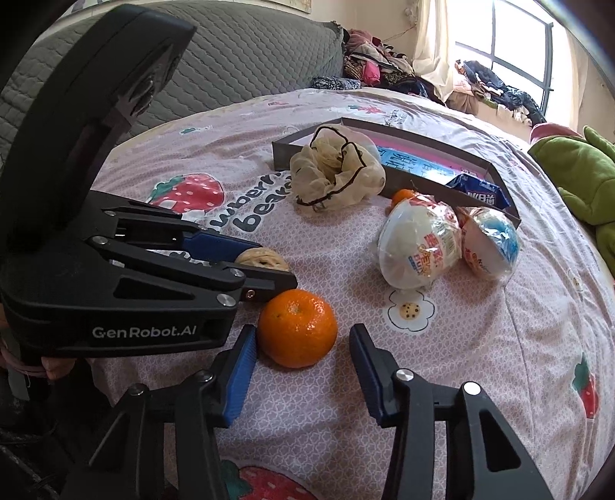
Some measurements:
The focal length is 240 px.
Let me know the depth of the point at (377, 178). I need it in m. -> About 0.173 metres
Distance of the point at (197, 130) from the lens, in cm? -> About 41.8 centimetres
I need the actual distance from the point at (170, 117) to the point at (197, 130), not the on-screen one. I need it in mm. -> About 318 millimetres
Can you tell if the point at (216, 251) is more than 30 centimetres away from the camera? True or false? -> False
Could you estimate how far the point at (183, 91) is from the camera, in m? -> About 0.553 metres
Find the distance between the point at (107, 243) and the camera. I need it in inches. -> About 2.6 inches
